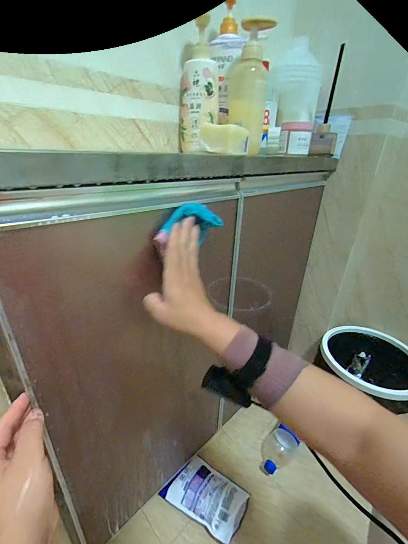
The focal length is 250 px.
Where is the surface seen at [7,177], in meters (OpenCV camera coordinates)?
(-0.238, -0.115, 0.306)

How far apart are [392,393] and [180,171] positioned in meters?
0.718

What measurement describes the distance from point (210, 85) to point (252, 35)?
3.83 inches

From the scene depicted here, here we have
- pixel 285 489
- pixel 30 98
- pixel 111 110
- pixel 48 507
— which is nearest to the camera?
pixel 48 507

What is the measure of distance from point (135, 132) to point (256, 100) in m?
0.228

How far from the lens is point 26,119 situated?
36.5cm

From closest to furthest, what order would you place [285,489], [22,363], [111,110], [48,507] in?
[48,507] → [22,363] → [111,110] → [285,489]

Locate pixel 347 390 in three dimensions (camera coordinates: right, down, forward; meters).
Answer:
(0.173, 0.142, 0.304)

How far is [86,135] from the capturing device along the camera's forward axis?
0.426 metres

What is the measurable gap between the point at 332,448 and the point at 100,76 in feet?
2.017

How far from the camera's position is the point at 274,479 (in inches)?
26.99

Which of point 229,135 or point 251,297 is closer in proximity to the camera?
point 229,135

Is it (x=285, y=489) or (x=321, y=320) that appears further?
(x=321, y=320)

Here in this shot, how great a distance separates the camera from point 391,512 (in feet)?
0.797

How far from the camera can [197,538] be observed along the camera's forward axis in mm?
584

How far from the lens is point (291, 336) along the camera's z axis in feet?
3.029

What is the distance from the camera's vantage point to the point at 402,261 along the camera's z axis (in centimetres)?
85.3

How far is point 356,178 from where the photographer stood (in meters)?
0.648

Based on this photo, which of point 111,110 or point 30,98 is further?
point 111,110

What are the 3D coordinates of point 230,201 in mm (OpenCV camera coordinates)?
(50, -132, 472)

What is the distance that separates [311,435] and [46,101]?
0.579 meters

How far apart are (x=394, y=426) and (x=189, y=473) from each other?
24.08 inches

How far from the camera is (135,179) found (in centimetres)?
30.6
